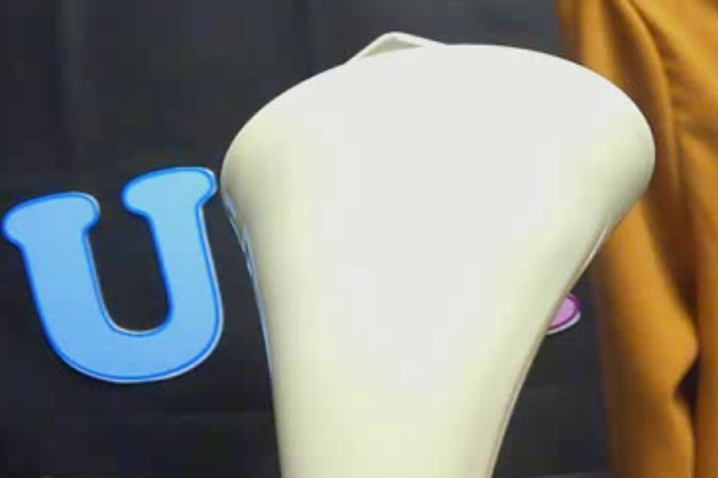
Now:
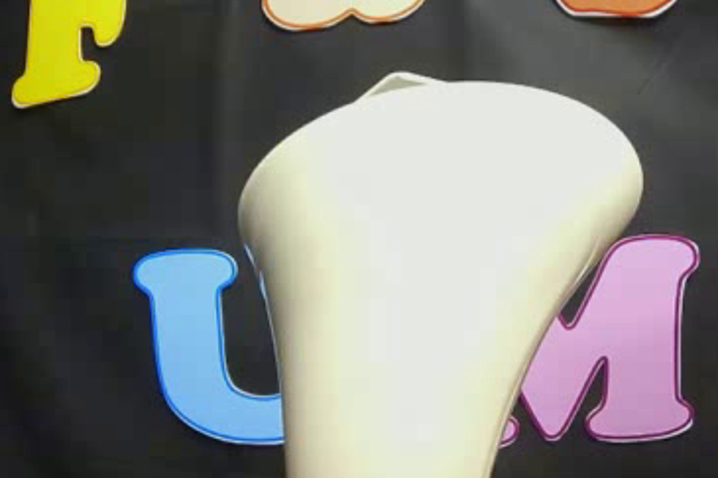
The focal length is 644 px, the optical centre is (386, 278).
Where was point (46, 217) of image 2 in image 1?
out of view
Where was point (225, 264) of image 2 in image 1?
[87, 205]
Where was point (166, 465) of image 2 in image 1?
[68, 415]
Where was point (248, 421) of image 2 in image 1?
[134, 359]
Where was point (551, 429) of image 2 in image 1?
hidden
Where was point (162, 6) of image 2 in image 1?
out of view
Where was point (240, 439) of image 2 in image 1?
[129, 378]
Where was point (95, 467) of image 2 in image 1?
[4, 428]
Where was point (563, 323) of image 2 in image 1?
hidden
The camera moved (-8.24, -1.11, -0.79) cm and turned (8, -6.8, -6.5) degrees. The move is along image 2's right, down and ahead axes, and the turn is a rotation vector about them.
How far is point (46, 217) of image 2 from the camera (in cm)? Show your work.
Same point in image 1: out of view, so can't triangulate
Depth ≈ 93.7 cm
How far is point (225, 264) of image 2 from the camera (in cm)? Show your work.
Same point in image 1: (87, 205)
Lens distortion: too large to triangulate
Depth ≈ 90.2 cm
